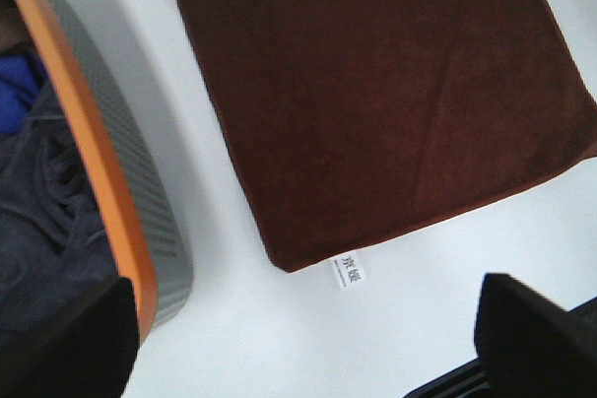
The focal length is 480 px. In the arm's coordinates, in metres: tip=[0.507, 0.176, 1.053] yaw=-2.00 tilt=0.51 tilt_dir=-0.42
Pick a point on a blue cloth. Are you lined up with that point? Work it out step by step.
Blue cloth: at (20, 73)
Spot straight below the gripper: (298, 270)
Gap right in the picture ≈ -0.234 m
Gap up in the picture ≈ 0.159 m
Picture right, in the arm's axes = (cos(yaw), sin(yaw)) = (cos(-2.00), sin(-2.00)) = (-0.416, -0.909)
Picture up, in the arm's axes = (-sin(yaw), cos(yaw)) = (0.909, -0.416)
Move = gap right × picture right + gap up × picture up = -0.234 × (-0.416, -0.909) + 0.159 × (0.909, -0.416) = (0.242, 0.147) m
Goal = tip + move = (0.507, 0.176) + (0.242, 0.147) = (0.749, 0.323) m
Length of the move = √(0.242² + 0.147²) = 0.283 m
Lined up (within 0.02 m)? 0.283 ≥ 0.02, so no
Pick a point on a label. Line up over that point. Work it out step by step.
Label: at (346, 267)
Spot straight below the gripper: (298, 270)
Gap right in the picture ≈ 0.044 m
Gap up in the picture ≈ 0.003 m
Picture right, in the arm's axes = (cos(yaw), sin(yaw)) = (cos(-2.00), sin(-2.00)) = (-0.416, -0.909)
Picture up, in the arm's axes = (-sin(yaw), cos(yaw)) = (0.909, -0.416)
Move = gap right × picture right + gap up × picture up = 0.044 × (-0.416, -0.909) + 0.003 × (0.909, -0.416) = (-0.016, -0.041) m
Goal = tip + move = (0.507, 0.176) + (-0.016, -0.041) = (0.491, 0.135) m
Length of the move = √((-0.016)² + (-0.041)²) = 0.044 m
Already lined up (within 0.02 m)? 0.044 ≥ 0.02, so no
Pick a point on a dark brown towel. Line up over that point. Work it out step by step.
Dark brown towel: at (390, 100)
Spot straight below the gripper: (298, 270)
Gap right in the picture ≈ 0.085 m
Gap up in the picture ≈ 0.162 m
Picture right, in the arm's axes = (cos(yaw), sin(yaw)) = (cos(-2.00), sin(-2.00)) = (-0.416, -0.909)
Picture up, in the arm's axes = (-sin(yaw), cos(yaw)) = (0.909, -0.416)
Move = gap right × picture right + gap up × picture up = 0.085 × (-0.416, -0.909) + 0.162 × (0.909, -0.416) = (0.112, -0.145) m
Goal = tip + move = (0.507, 0.176) + (0.112, -0.145) = (0.619, 0.031) m
Length of the move = √(0.112² + (-0.145)²) = 0.183 m
Already lined up (within 0.02 m)? 0.183 ≥ 0.02, so no
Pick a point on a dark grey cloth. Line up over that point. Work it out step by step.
Dark grey cloth: at (50, 245)
Spot straight below the gripper: (298, 270)
Gap right in the picture ≈ -0.185 m
Gap up in the picture ≈ 0.018 m
Picture right, in the arm's axes = (cos(yaw), sin(yaw)) = (cos(-2.00), sin(-2.00)) = (-0.416, -0.909)
Picture up, in the arm's axes = (-sin(yaw), cos(yaw)) = (0.909, -0.416)
Move = gap right × picture right + gap up × picture up = -0.185 × (-0.416, -0.909) + 0.018 × (0.909, -0.416) = (0.093, 0.161) m
Goal = tip + move = (0.507, 0.176) + (0.093, 0.161) = (0.600, 0.337) m
Length of the move = √(0.093² + 0.161²) = 0.186 m
Already lined up (within 0.02 m)? 0.186 ≥ 0.02, so no
